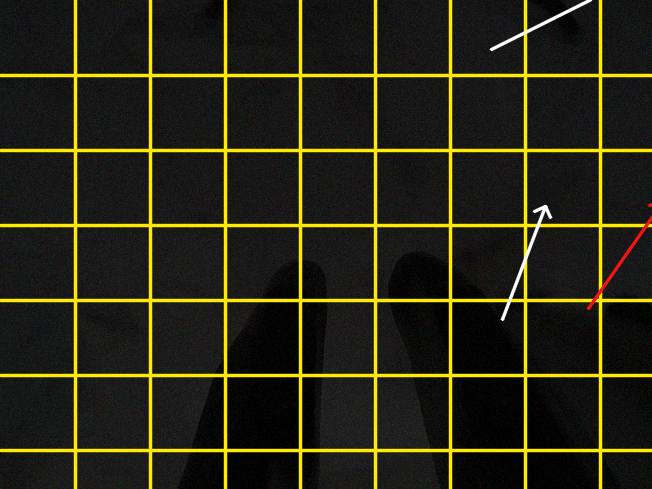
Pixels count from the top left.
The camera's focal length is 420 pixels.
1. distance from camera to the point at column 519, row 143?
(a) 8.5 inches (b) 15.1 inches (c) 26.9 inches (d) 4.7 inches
c
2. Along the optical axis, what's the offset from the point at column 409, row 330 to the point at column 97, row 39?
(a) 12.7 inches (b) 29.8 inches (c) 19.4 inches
b
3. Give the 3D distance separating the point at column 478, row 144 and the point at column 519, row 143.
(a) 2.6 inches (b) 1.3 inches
a
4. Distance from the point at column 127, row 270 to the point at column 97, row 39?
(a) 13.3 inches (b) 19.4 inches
b
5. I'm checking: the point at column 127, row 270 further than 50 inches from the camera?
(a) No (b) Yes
a
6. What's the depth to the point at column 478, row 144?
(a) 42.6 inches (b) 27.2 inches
b
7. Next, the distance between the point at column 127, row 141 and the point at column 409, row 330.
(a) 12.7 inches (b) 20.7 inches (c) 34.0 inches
c
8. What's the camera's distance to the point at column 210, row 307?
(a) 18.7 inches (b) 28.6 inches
b
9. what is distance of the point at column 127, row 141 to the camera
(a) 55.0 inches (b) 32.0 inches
b
